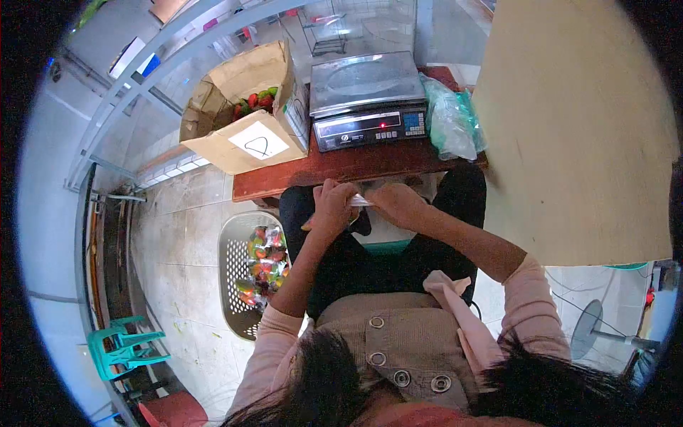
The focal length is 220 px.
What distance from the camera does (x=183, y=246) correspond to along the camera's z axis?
3.935 feet

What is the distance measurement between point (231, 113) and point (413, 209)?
79.4cm

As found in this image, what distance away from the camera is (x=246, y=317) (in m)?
0.726

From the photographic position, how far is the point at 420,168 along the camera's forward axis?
2.022 ft

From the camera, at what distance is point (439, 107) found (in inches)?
22.19

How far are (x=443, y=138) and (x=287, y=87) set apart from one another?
455mm

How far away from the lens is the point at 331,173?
660mm

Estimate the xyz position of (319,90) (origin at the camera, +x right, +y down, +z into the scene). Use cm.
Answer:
(-9.7, -36.4, 59.8)

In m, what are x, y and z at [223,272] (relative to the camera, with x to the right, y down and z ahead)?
(-0.474, 0.235, 0.691)

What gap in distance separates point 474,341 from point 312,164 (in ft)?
2.049

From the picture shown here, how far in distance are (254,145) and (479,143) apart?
0.671 meters

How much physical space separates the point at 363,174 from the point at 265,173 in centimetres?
33.8

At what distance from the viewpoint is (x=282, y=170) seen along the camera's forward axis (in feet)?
2.281

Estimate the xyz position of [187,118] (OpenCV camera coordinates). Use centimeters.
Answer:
(-52.2, -28.9, 50.8)

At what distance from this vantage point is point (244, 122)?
1.454ft

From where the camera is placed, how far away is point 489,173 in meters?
0.565

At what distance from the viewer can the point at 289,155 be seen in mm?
637

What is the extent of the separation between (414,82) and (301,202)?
491 millimetres
